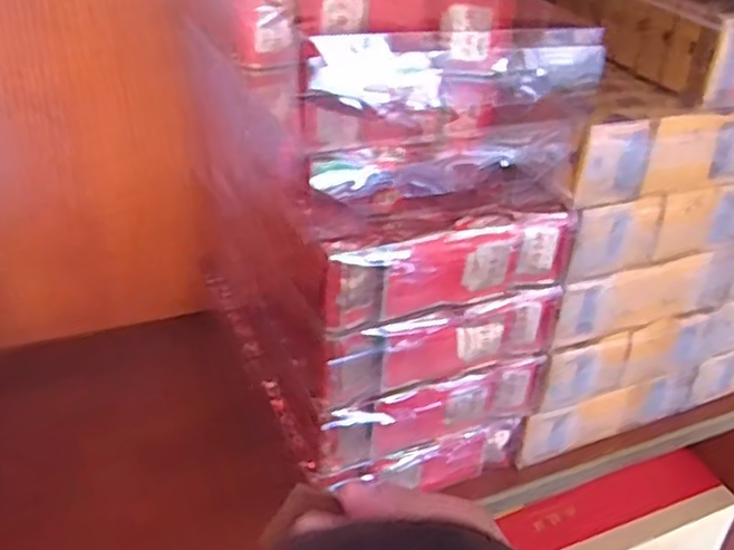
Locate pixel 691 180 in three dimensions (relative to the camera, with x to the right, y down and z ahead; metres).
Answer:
(0.218, -0.064, 0.497)

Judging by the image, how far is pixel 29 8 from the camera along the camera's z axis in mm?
543

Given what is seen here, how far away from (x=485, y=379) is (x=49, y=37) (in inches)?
15.26

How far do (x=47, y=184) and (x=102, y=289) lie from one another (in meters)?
0.104

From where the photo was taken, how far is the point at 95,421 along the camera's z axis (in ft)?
2.189

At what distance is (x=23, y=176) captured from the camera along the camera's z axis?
60.9 cm

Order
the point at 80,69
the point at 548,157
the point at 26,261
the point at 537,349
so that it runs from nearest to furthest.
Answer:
the point at 548,157 < the point at 537,349 < the point at 80,69 < the point at 26,261

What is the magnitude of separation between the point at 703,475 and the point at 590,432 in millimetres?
344

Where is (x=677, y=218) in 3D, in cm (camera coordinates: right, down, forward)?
(21.5, -3.9, 51.2)

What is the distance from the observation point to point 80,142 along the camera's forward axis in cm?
60.2

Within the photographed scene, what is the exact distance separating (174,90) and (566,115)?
0.321 meters

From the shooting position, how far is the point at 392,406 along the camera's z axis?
0.490 meters

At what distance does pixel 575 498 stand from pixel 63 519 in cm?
53.2

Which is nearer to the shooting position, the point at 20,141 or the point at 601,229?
the point at 601,229

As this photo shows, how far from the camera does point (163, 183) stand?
25.14 inches

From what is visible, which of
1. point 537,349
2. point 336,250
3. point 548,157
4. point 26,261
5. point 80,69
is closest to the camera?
point 336,250

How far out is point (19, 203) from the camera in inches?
24.37

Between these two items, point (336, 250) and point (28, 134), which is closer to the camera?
point (336, 250)

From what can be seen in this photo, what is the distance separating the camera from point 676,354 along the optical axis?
0.584 metres

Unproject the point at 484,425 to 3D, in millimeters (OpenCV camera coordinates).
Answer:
(84, 107, 536)

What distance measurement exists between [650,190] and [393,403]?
0.219m

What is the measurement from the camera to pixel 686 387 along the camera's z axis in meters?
0.622

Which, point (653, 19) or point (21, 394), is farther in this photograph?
point (21, 394)
